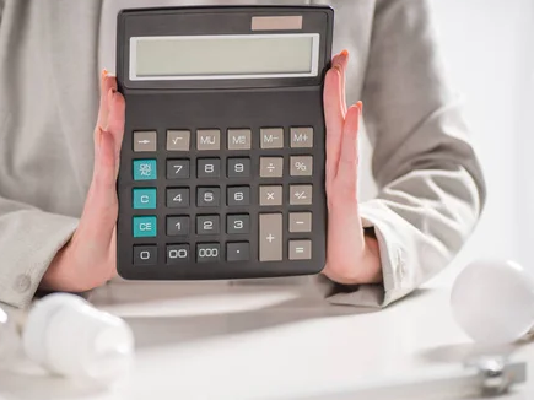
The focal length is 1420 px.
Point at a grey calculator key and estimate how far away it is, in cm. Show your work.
Position in the image: (270, 237)
Endpoints: (269, 260), (271, 214)
Size in pixels = sqrt((271 - 269)^2 + (260 - 214)^2) = 46 px
True size ≈ 3.0 cm
Distance = focal length * true size / size in pixels = 1420 * 3.0 / 46 = 92.6 cm
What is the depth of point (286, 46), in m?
0.900
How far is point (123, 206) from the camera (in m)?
0.915
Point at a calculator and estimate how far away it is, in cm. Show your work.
Position in the image: (222, 141)
Endpoints: (212, 279), (232, 6)
Size in pixels = sqrt((232 - 212)^2 + (279 - 6)^2) = 274 px
True size ≈ 17.6 cm
Distance = focal length * true size / size in pixels = 1420 * 17.6 / 274 = 91.2 cm
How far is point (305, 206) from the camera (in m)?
0.924
